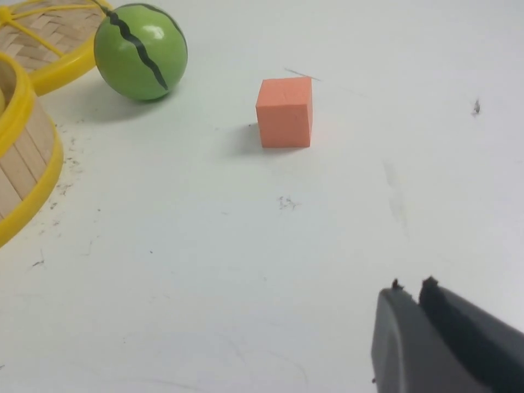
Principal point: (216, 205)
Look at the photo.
Suppose the camera sits at the origin with axes x right, y up, z backward. Where, in cm, is the striped watermelon ball? (-5.5, 11.5, -36.9)
